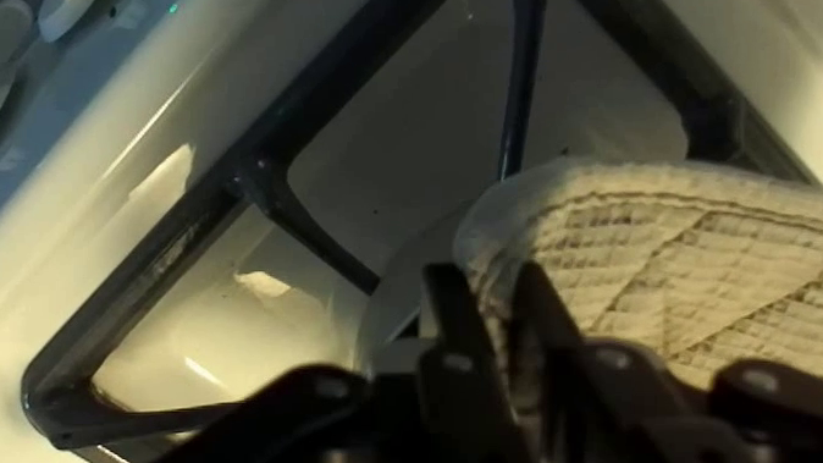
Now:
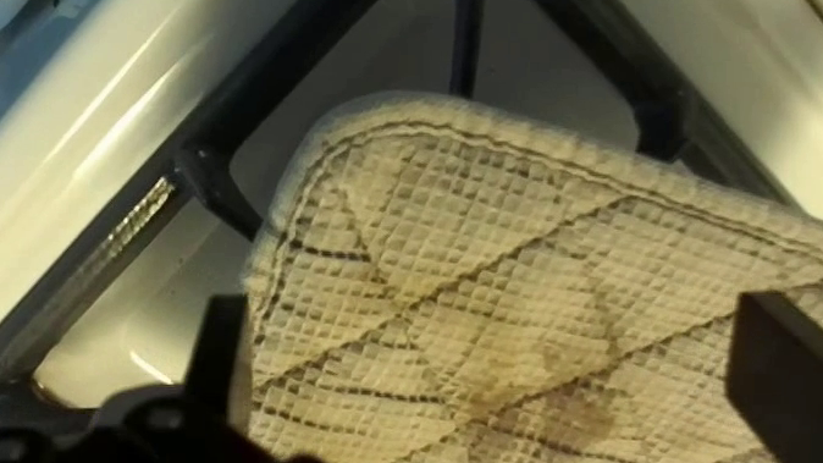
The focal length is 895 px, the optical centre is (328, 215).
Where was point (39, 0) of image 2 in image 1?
[96, 10]
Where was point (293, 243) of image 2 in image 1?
moved
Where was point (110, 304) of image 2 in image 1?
[163, 310]
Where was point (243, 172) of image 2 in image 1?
[299, 177]
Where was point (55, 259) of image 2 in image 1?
[115, 267]
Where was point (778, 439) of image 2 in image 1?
on the gripper
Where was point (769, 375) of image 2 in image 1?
on the gripper
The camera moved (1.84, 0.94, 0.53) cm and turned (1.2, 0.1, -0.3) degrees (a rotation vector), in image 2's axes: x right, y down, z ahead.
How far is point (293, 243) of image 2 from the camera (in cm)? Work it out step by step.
Same point in image 1: it moved, so can't triangulate
Depth ≈ 21.6 cm
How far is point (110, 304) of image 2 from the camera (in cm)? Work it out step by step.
Same point in image 1: (163, 310)
Lens distortion: small
Without the rotation = (163, 310) rotated by (-1.2, -0.1, 0.3) degrees = (160, 328)
Shift in x = 160 - 110 = 50 px
Pixels from centre = 160 - 328 = -168 px
Depth = (focal length · move right - pixels from centre · move ahead) / shift = (895 · 1.84 - (-168) · 0.53) / 50 = (1646.8 - (-89.04)) / 50 = 1735.84 / 50 = 34.7 cm
